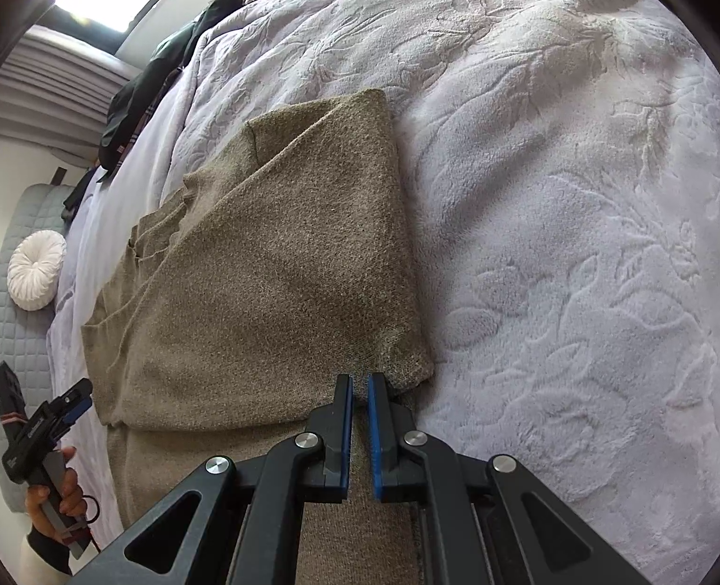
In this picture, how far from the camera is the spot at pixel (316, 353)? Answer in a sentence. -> In camera coordinates, the spot at pixel (316, 353) has a depth of 123 mm.
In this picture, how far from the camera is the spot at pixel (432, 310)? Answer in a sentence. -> In camera coordinates, the spot at pixel (432, 310) has a depth of 109 mm.
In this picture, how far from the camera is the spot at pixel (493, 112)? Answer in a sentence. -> In camera coordinates, the spot at pixel (493, 112) has a depth of 104 mm.
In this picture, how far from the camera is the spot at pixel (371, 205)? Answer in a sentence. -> In camera coordinates, the spot at pixel (371, 205) has a depth of 116 mm.
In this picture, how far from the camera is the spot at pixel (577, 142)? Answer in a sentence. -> In camera coordinates, the spot at pixel (577, 142) has a depth of 86 mm.
